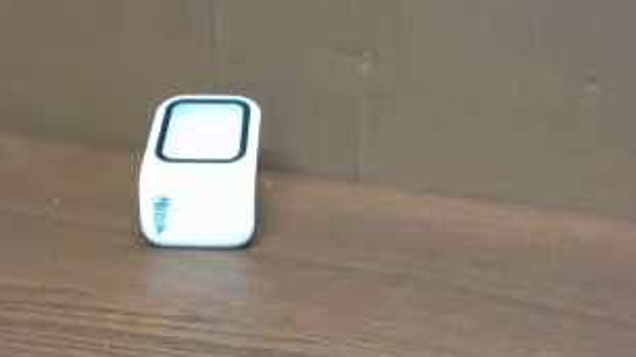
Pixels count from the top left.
Depth to the plain brown wall @ (570, 1), please. (in meters)
It's 0.548 m away.
Where along the depth axis is the point at (411, 234), counting from the camera? (in meters)
That's 0.563 m.
What depth does the camera see the point at (411, 174) at? (in meters)
Depth: 0.644 m.
From where this photo was taken, how far away is the point at (578, 55)? (in meters)
I'd estimate 0.561 m.
